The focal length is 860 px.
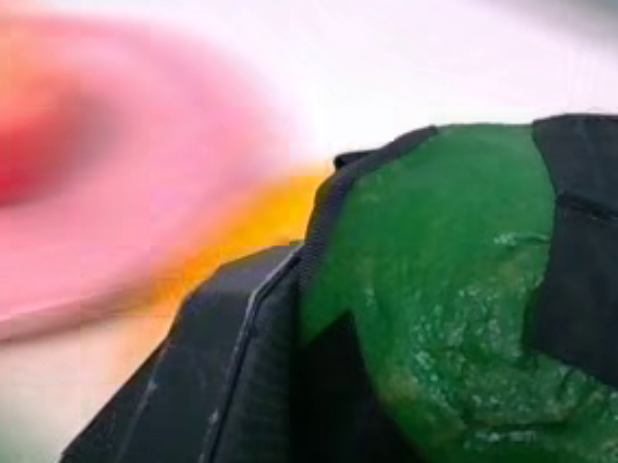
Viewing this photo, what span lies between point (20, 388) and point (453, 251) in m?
0.214

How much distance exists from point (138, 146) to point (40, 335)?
0.319 feet

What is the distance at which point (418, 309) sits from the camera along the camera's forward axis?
0.073m

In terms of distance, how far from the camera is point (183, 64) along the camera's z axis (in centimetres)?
39.0

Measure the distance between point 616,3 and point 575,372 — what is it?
457 millimetres

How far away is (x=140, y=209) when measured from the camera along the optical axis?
31.8 cm

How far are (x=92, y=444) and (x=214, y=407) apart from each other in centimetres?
1.0

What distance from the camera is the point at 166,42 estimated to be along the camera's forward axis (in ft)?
1.313

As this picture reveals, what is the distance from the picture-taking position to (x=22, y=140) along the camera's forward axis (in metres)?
0.309

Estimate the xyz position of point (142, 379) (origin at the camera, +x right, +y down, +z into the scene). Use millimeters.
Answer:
(-13, 12, 73)

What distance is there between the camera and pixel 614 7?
1.549 ft

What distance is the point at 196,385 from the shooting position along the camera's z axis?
0.069 metres

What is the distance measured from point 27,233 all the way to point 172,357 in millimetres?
250

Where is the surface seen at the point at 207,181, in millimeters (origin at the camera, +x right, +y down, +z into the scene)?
(-37, -19, 329)

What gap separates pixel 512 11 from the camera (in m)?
0.468

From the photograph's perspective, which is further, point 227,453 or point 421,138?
point 421,138

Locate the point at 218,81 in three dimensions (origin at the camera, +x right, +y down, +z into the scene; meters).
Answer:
(-0.039, -0.066, 0.381)

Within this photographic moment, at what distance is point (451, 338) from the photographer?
0.232 feet
